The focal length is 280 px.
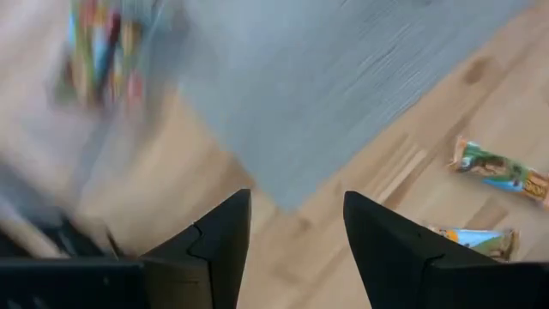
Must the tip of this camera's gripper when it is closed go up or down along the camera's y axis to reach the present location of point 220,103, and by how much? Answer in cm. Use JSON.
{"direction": "up", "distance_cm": 7.9}

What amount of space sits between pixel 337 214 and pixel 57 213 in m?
0.31

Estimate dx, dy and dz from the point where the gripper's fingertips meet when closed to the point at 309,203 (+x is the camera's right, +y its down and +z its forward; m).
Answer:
(0.027, 0.034, 0.207)

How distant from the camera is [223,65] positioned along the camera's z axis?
12.22 inches

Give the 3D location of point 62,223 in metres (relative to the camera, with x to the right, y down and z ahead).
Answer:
(-0.230, 0.071, 0.296)

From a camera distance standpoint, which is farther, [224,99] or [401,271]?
[224,99]

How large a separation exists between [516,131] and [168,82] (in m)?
0.41

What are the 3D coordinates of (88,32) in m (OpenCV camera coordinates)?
(-0.182, -0.121, 0.267)

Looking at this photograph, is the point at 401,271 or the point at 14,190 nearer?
the point at 401,271

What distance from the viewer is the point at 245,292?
1.026 feet

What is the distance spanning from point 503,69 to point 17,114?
21.85 inches

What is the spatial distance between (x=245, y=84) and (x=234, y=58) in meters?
0.03

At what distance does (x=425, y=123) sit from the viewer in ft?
1.06

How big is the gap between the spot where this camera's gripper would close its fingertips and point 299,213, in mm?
212

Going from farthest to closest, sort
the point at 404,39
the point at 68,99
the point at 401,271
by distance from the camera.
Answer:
the point at 404,39
the point at 68,99
the point at 401,271

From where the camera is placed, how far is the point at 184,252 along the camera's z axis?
0.200ft

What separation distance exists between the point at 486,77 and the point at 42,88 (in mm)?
506

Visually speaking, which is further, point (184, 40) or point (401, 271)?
point (184, 40)

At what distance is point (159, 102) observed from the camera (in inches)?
12.06

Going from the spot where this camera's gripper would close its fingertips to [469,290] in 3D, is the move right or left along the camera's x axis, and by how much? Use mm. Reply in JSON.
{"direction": "right", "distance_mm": 22}

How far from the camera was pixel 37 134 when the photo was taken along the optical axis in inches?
11.70

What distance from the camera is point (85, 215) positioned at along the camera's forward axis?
30.2 cm

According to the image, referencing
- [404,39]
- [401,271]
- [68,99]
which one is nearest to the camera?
[401,271]

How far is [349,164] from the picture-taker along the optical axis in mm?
319

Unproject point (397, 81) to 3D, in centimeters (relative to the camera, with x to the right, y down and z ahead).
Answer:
(14.1, -8.9, 32.2)

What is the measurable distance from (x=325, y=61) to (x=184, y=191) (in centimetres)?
21.7

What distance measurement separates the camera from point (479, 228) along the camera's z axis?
1.076 feet
